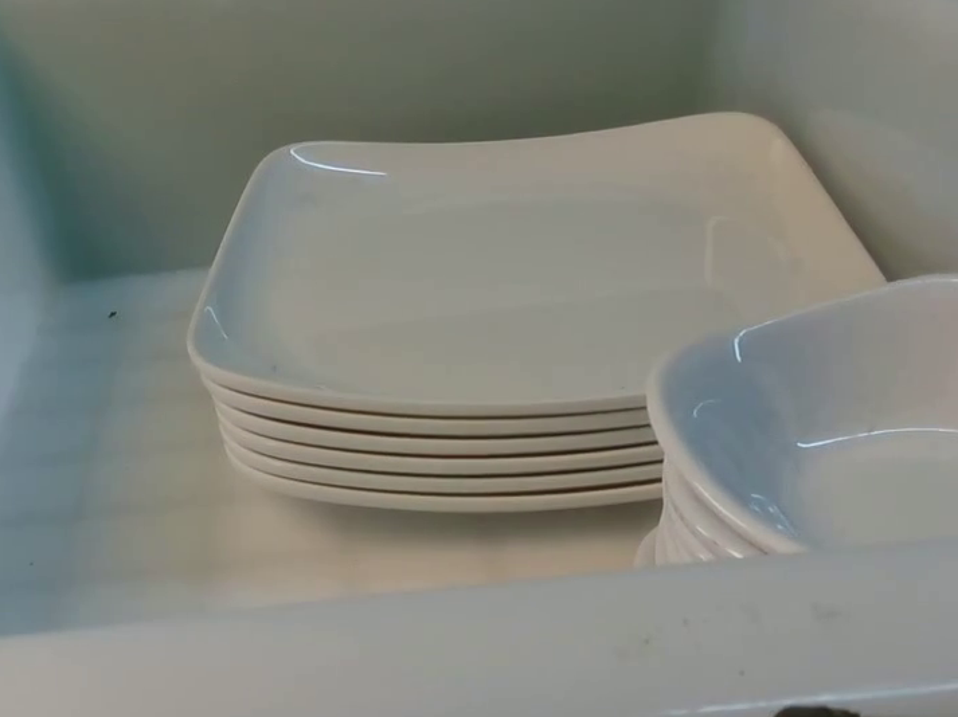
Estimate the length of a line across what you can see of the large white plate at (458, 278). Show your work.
Actual size ~ 23.6 cm
Edge pixels: (203, 295), (861, 247)
Size in the image = sqrt((861 - 203)**2 + (295 - 247)**2) = 660 px
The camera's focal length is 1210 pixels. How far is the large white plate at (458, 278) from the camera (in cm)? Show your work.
Depth = focal length * actual size / size in the image = 1210 * 23.6 / 660 = 43.3 cm
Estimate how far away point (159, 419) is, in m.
0.481
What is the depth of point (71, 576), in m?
0.394
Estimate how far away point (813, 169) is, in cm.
49.4
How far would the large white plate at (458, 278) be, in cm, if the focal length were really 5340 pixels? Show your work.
Depth = focal length * actual size / size in the image = 5340 * 23.6 / 660 = 190.9 cm
